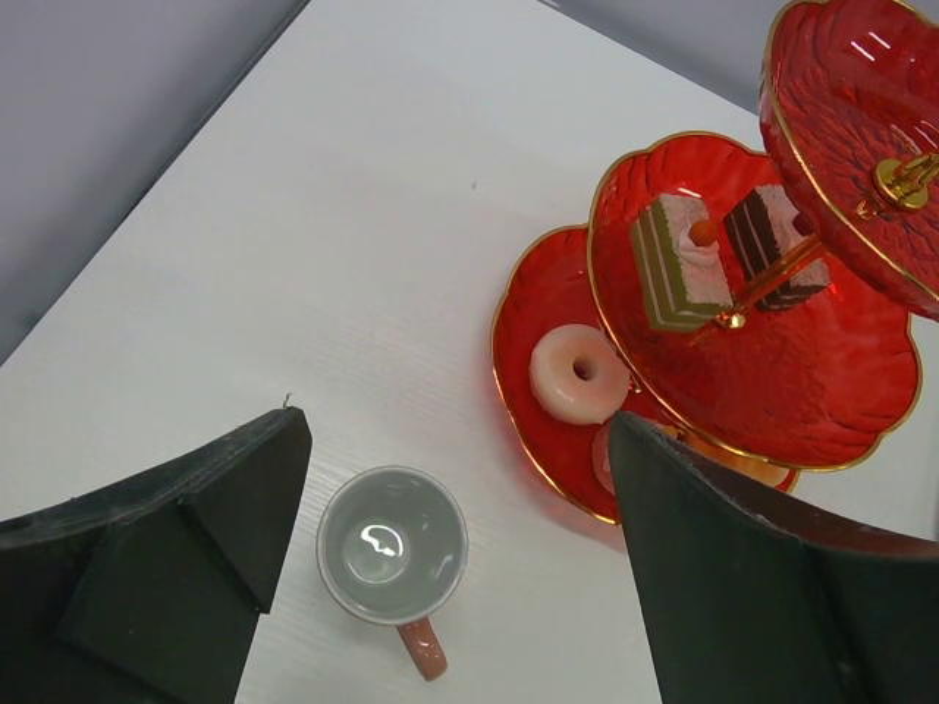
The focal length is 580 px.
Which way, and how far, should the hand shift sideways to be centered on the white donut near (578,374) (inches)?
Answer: right by 2.9
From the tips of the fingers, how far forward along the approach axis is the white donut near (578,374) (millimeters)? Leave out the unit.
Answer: 157
